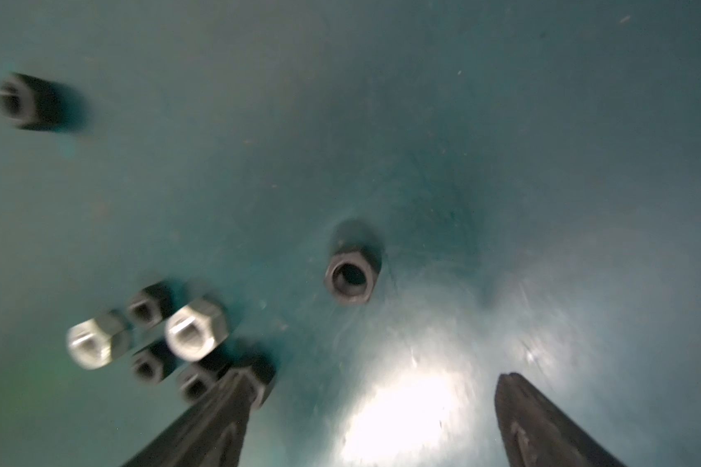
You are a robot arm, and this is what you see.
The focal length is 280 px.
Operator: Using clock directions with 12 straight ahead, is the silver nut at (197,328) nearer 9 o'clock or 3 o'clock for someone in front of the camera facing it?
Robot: 3 o'clock
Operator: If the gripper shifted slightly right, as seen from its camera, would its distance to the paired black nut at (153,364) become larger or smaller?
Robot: larger
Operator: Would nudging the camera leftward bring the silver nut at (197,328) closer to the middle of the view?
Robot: yes
